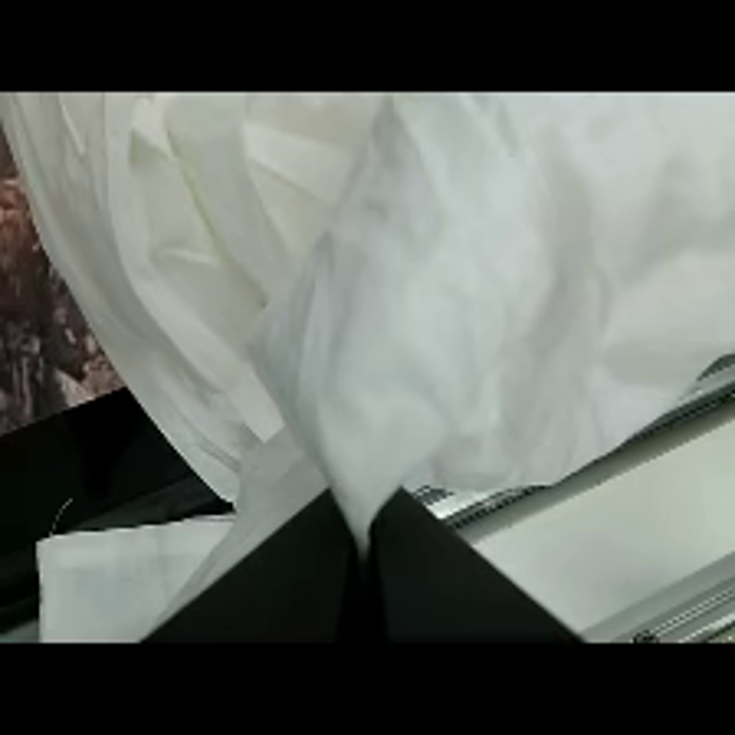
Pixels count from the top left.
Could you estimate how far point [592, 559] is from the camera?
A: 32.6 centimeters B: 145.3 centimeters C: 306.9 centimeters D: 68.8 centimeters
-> A
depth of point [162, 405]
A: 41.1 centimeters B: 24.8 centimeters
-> B
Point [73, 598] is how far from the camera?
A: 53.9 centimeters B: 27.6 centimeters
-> B
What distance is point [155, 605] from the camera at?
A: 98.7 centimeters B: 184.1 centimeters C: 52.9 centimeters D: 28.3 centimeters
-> D
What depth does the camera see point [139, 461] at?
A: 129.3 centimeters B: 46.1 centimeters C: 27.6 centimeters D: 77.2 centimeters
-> C
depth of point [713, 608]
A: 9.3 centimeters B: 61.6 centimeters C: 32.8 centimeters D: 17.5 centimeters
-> C
